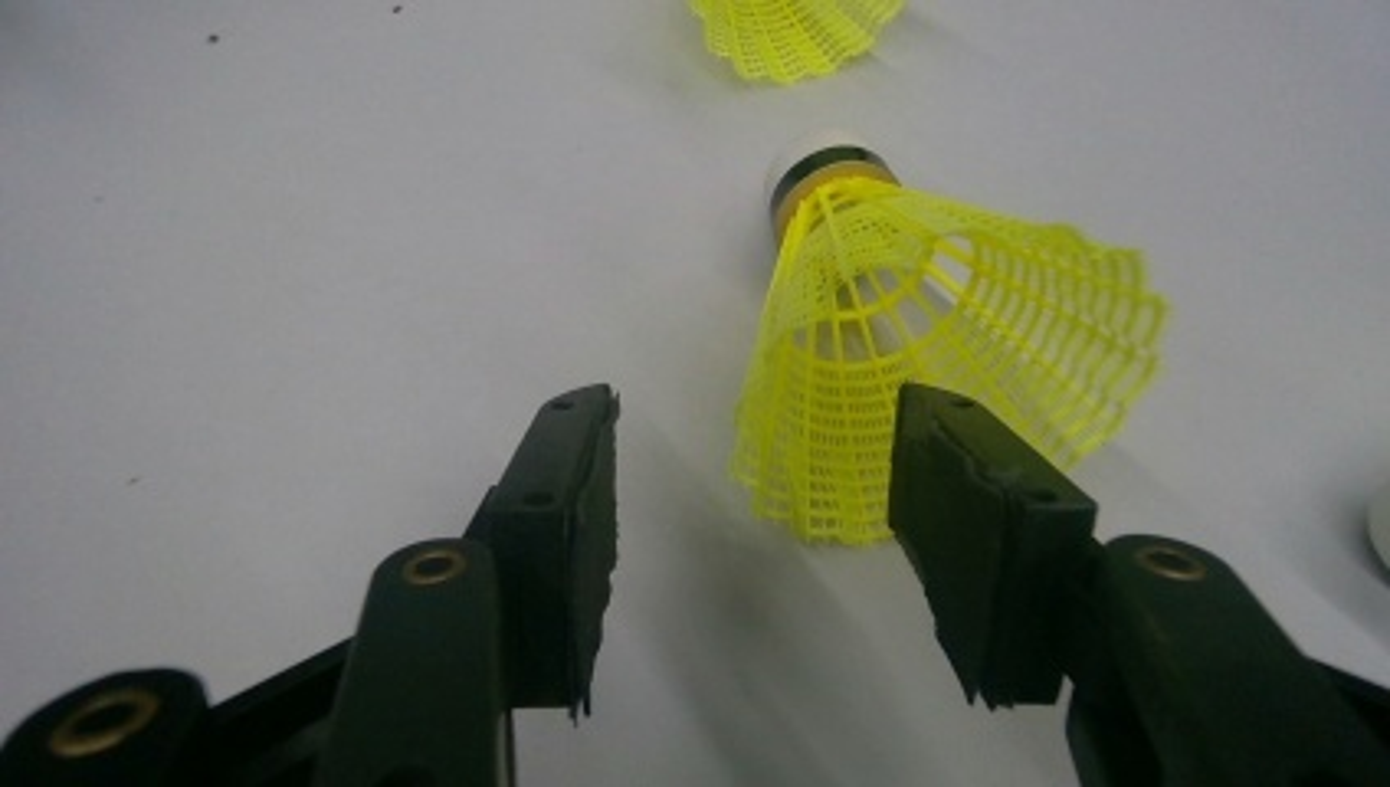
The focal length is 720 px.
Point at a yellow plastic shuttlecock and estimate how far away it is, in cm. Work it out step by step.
Location: (788, 40)
Endpoints: (706, 42), (873, 42)
Size in pixels = 873 - 706 = 167 px
Actual size ≈ 4.5 cm
Depth = focal length * actual size / size in pixels = 720 * 4.5 / 167 = 19.4 cm
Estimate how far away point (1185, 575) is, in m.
0.063
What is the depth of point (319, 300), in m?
0.149
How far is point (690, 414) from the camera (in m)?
0.139
